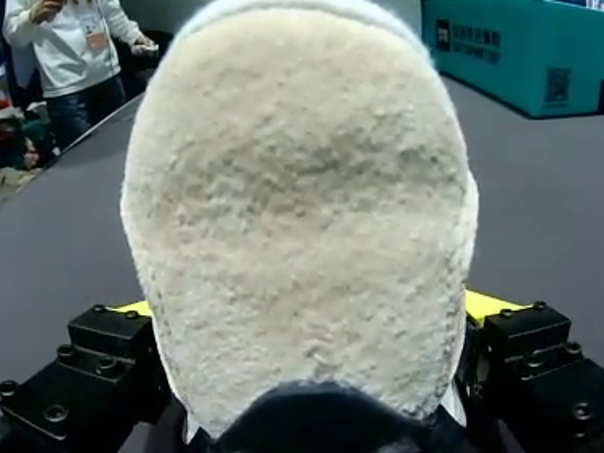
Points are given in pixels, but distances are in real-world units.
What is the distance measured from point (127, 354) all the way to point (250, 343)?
0.04 metres

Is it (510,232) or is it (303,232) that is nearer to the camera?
(303,232)

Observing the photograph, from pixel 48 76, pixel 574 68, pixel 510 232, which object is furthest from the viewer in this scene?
pixel 48 76

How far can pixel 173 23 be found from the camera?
2040mm

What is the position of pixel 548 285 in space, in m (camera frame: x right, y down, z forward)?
(0.119, 0.035, 0.134)

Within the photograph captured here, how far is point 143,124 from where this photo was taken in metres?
0.05

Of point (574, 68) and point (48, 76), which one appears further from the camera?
point (48, 76)

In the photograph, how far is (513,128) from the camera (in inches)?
11.47

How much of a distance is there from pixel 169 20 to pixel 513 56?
2.48m

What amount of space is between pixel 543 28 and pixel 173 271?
0.39 metres

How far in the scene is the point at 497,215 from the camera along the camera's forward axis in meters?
0.19

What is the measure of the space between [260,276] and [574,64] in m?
0.42

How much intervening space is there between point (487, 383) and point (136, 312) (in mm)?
95

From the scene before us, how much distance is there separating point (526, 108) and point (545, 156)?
11.7 cm

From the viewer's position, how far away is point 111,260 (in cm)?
19.6

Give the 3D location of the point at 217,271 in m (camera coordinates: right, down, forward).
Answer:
(-0.014, 0.007, 0.054)

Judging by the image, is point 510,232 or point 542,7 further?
point 542,7

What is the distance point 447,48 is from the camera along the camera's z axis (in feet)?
1.55

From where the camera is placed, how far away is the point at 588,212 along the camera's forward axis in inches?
6.58

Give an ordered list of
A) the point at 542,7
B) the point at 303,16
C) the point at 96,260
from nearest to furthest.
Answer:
the point at 303,16
the point at 96,260
the point at 542,7

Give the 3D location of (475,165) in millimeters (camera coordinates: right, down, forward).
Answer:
(137, -45, 241)

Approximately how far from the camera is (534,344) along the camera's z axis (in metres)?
0.06

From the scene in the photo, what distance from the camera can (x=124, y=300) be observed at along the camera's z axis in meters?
0.17
